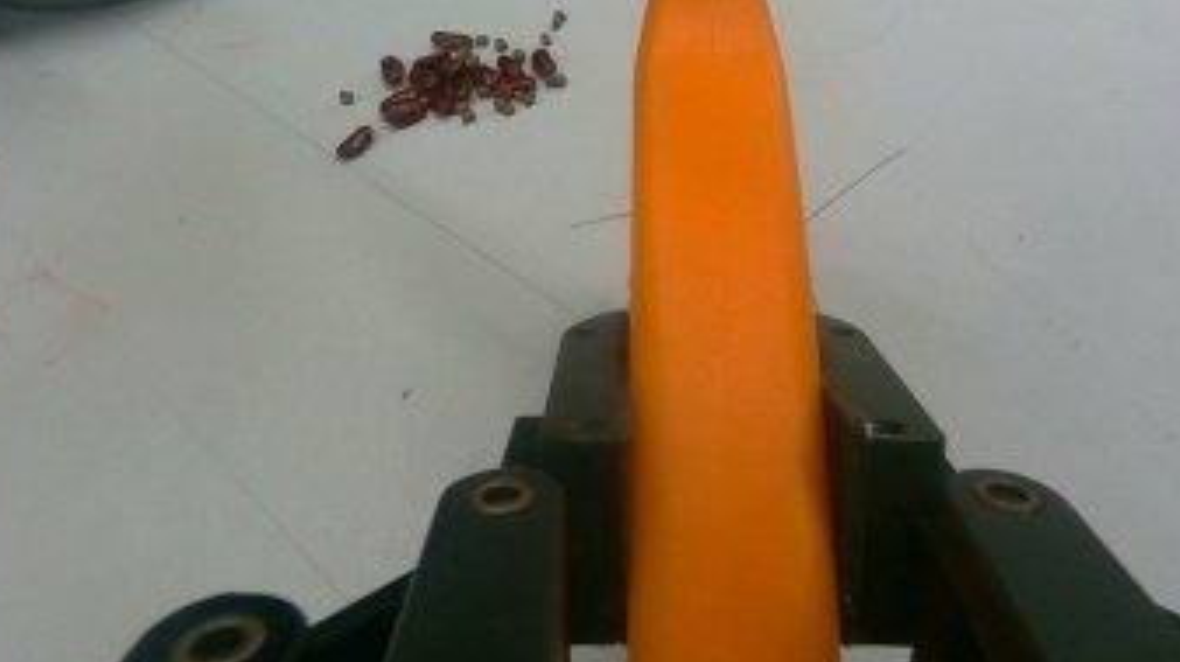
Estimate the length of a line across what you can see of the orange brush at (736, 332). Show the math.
True span: about 2.2 cm
Opposite edges: (629, 336), (814, 330)
Span in pixels = sqrt((814 - 629)^2 + (336 - 330)^2) = 185 px
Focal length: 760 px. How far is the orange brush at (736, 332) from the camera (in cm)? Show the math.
Distance = focal length * true span / span in pixels = 760 * 2.2 / 185 = 9.0 cm
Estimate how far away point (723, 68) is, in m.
0.109
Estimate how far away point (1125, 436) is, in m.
0.180
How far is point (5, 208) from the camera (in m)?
0.268
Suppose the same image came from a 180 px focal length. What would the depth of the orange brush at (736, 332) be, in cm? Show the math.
Distance = focal length * true span / span in pixels = 180 * 2.2 / 185 = 2.1 cm
